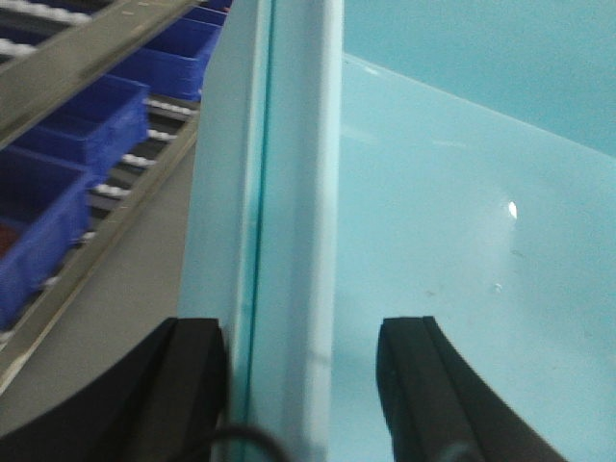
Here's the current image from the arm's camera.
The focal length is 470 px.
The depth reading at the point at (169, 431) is 7.5 centimetres.
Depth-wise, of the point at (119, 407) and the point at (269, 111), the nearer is the point at (119, 407).
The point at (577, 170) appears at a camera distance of 27.0 centimetres.
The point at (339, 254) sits 20.9 centimetres from the camera.
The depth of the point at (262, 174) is 12.0 centimetres.
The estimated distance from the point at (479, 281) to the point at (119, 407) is 18.2 centimetres.
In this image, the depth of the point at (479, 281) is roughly 21.8 centimetres.
